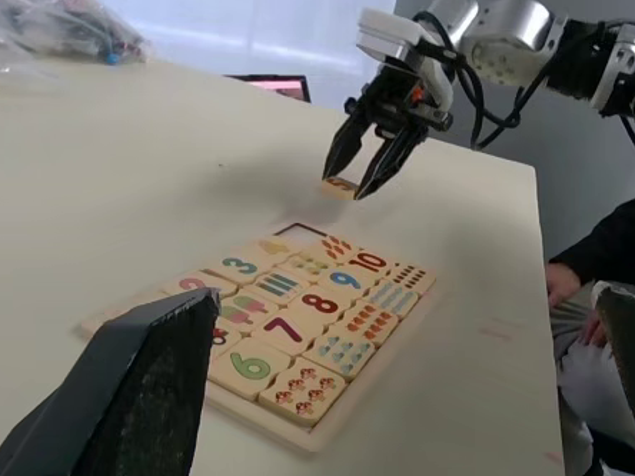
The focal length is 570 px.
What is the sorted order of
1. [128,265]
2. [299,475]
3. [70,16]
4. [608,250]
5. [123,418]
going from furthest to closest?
[608,250] → [70,16] → [128,265] → [299,475] → [123,418]

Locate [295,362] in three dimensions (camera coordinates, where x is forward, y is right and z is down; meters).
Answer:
(0.269, -0.010, 0.059)

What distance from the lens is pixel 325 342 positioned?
288mm

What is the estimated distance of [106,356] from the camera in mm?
70

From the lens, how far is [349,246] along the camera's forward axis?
1.309 ft

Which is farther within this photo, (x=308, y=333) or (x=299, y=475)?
(x=308, y=333)

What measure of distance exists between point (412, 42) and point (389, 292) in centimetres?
17.2

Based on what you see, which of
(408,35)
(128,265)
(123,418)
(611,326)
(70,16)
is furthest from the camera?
(70,16)

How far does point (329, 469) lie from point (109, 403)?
17.4 cm

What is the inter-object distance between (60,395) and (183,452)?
2.6 cm

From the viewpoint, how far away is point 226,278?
1.071ft

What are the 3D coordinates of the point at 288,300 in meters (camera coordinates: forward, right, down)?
(0.318, -0.016, 0.035)

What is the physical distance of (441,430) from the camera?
251 millimetres

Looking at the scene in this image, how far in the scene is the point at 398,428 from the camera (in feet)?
0.810

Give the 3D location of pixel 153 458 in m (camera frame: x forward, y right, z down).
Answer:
(0.073, -0.021, 0.028)

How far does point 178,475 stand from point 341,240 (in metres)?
0.329

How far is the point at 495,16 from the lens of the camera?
44.5 cm

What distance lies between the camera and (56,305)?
0.907 feet

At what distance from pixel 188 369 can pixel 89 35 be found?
780 mm

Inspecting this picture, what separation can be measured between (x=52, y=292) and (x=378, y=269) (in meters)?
0.195

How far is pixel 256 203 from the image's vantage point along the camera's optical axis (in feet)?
1.457

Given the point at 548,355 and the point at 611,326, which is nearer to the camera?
the point at 611,326

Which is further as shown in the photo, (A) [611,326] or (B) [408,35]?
(B) [408,35]
